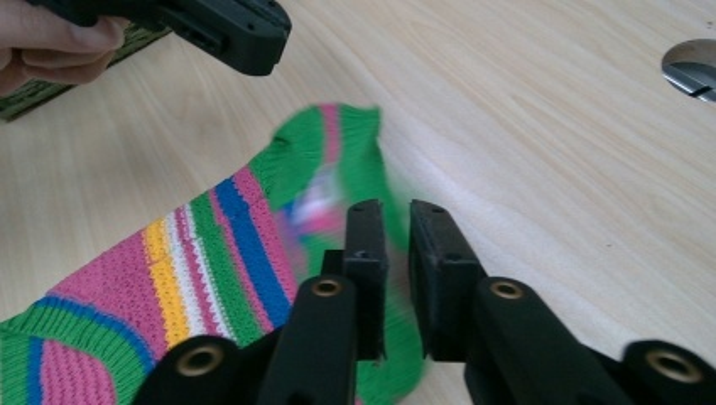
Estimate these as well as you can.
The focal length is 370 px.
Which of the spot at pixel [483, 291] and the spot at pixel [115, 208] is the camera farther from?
spot at pixel [115, 208]
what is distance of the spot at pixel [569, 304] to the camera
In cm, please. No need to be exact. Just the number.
17
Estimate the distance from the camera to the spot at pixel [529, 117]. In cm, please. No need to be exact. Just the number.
23
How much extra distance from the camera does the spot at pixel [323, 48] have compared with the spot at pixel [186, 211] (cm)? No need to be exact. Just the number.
5
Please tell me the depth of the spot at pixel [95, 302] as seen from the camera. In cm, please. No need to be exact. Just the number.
21
